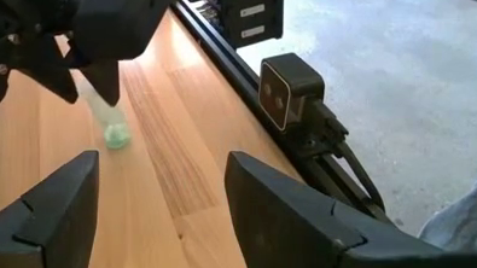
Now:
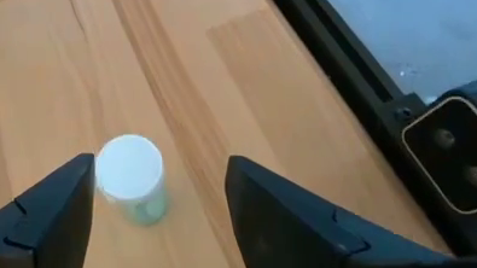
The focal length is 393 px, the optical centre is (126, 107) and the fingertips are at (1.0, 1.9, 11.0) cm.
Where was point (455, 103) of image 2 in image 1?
[265, 66]
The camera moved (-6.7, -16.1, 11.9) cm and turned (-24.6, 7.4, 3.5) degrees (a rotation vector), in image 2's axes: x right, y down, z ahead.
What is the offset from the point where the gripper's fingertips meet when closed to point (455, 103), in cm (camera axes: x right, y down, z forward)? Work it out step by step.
Match in image 1: (265, 66)
Lens distortion: small
With the camera's turn undone = (265, 66) rotated by (24.6, -7.4, -3.5) degrees = (218, -128)
Parallax in x = 218 - 455 = -237 px
Pixels from centre = 218 - 126 = 92 px
Depth = (focal length * move right - pixels from centre * move ahead) / parallax = (393 * (-6.7) - 92 * 11.9) / (-237) = (-2633.1 - 1094.8) / (-237) = -3727.9 / (-237) = 15.7 cm
Right of the camera ≈ 13.4 cm
Down from the camera ≈ -0.2 cm
Offset = (right, down, depth) - fingertips = (13.4, -0.2, 15.7) - (1.0, 1.9, 11.0) = (12.4, -2.1, 4.7) cm
If I closed now, would that point be between the fingertips? no
